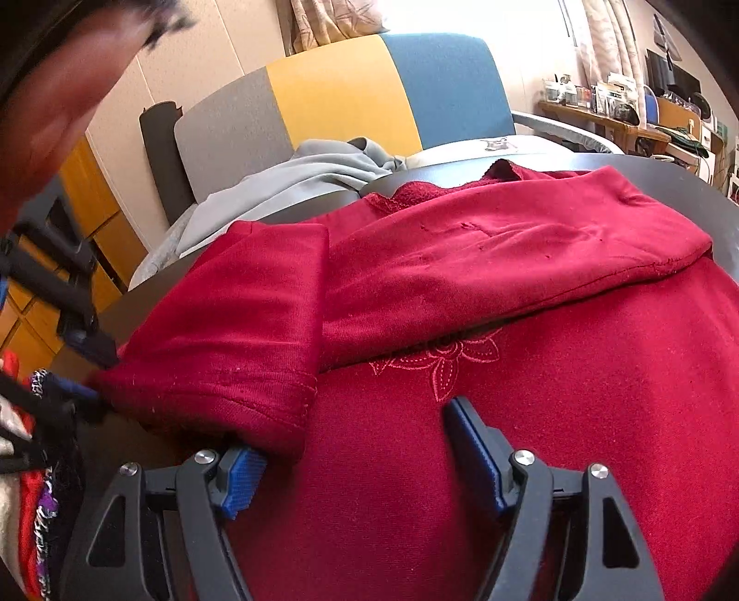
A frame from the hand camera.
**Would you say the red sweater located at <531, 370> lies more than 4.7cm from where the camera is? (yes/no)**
Yes.

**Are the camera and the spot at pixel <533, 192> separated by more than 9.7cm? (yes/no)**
Yes.

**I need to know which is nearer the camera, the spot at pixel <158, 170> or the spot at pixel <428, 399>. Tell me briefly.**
The spot at pixel <428, 399>, by the look of it.

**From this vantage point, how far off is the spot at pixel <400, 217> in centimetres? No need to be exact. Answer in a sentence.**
It's about 18cm away.

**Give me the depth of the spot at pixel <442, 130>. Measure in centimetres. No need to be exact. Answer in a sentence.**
That's 73cm.

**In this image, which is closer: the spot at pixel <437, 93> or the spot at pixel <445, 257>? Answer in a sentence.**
The spot at pixel <445, 257> is nearer.

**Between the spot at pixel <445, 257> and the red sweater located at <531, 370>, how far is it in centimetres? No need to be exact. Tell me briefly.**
About 8cm, straight-line.

